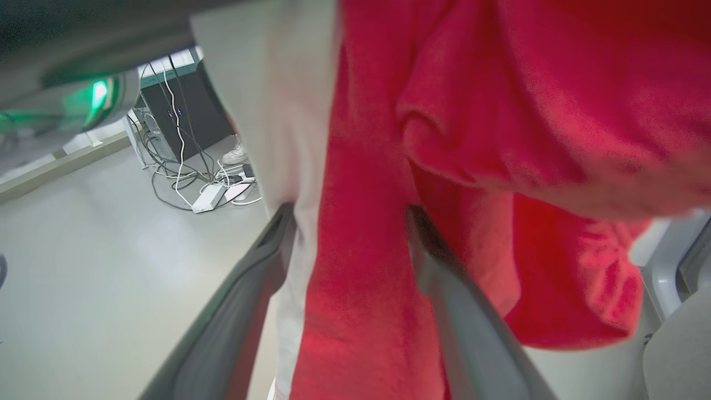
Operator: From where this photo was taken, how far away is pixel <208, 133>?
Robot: 160 centimetres.
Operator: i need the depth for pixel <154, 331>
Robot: 70 centimetres.
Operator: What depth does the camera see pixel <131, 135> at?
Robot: 163 centimetres.
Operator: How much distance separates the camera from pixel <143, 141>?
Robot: 165 centimetres.
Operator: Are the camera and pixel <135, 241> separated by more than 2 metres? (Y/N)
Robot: N.
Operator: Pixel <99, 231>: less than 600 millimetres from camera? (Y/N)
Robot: N.
